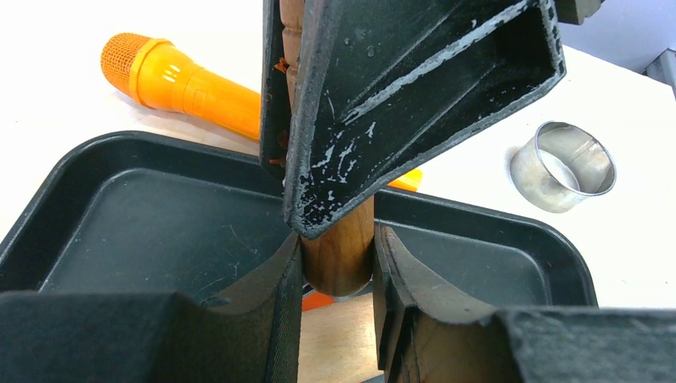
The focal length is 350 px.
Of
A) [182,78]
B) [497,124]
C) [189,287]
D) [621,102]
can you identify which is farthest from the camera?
[621,102]

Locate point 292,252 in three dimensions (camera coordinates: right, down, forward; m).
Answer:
(-0.016, 0.020, 0.111)

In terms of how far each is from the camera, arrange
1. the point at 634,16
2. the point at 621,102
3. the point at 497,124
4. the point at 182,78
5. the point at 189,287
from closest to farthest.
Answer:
the point at 189,287 < the point at 182,78 < the point at 497,124 < the point at 621,102 < the point at 634,16

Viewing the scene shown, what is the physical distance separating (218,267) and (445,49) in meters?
0.186

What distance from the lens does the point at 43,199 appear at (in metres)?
0.189

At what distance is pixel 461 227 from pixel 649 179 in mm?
219

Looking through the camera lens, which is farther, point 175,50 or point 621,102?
point 621,102

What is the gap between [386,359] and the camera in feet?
0.304

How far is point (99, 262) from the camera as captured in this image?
201 millimetres

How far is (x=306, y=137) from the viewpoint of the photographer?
8.2 cm

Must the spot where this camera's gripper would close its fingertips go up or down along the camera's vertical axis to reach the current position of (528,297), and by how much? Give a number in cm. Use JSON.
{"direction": "down", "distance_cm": 5.5}

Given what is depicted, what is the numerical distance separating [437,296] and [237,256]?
0.546ft

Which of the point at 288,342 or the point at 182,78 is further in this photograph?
the point at 182,78

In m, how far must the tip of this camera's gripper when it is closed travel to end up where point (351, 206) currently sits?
0.053

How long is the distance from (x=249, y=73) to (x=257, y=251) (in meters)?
0.161

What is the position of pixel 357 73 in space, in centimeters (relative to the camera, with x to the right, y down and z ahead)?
(0.3, -2.7, 8.0)

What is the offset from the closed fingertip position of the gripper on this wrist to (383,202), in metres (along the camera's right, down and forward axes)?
(0.027, -0.012, 0.089)

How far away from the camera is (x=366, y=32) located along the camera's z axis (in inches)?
2.98

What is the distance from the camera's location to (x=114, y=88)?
26.3cm

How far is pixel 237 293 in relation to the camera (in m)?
0.079

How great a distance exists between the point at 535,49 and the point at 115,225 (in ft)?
0.774

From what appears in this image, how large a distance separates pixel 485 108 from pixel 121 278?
21.2 centimetres

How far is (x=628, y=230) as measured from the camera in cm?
28.6

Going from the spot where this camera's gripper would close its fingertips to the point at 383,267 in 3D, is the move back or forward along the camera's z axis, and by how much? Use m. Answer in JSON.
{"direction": "back", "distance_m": 0.050}

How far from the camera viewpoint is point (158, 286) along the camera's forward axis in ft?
0.658

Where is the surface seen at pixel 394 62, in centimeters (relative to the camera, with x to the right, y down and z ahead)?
(1.2, -3.0, 8.1)

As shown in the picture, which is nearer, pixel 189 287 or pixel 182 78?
pixel 189 287
